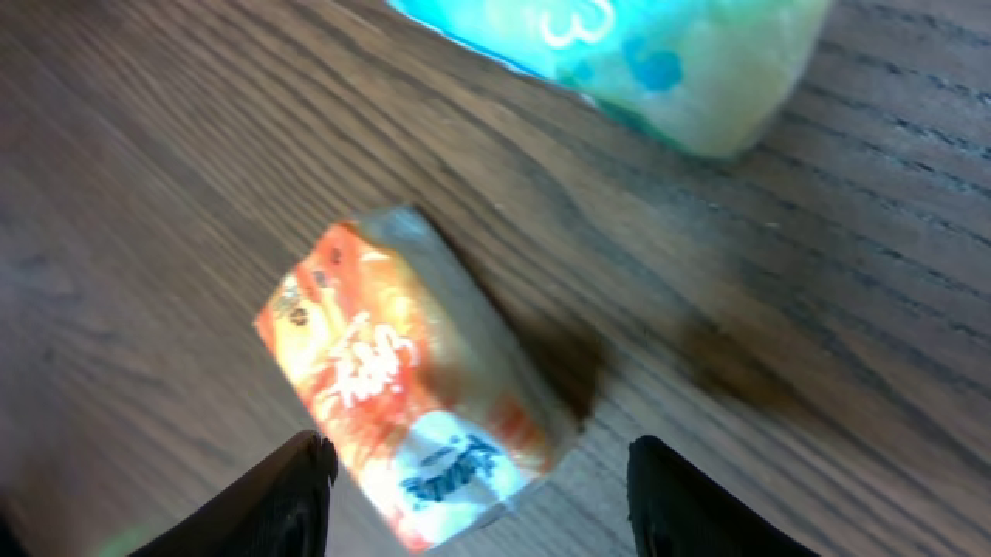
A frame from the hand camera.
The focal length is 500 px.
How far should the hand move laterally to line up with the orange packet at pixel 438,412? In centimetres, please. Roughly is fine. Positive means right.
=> -1
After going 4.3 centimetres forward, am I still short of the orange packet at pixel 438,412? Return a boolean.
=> False
